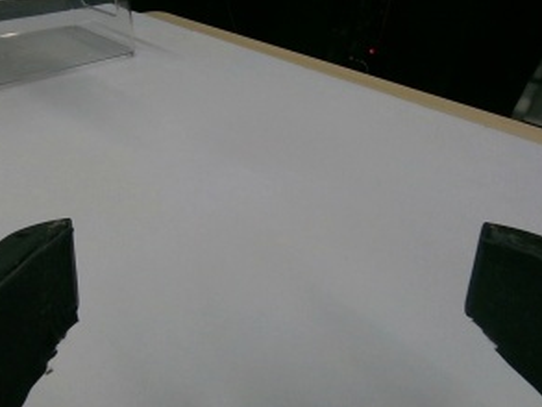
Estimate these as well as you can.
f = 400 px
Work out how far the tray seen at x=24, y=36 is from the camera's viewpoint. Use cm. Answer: ~36 cm
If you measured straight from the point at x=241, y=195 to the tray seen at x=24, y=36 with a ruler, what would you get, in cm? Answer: ~28 cm
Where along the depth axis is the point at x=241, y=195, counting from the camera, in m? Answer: ~0.27 m
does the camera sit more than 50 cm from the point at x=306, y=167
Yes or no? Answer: no
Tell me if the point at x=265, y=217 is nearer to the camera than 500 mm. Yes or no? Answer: yes
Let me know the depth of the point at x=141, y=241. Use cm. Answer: ~22 cm
